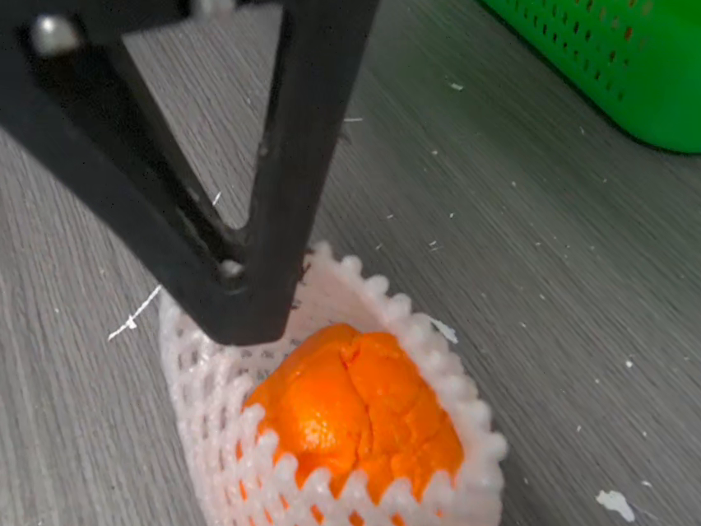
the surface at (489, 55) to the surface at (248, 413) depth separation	18.5 centimeters
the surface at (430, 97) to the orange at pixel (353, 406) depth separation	16.6 centimeters
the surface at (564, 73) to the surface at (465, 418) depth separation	16.8 centimeters
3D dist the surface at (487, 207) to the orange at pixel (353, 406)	14.6 centimeters
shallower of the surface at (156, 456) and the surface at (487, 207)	the surface at (156, 456)
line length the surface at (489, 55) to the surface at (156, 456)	24.7 centimeters
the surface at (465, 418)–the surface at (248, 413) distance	4.8 centimeters
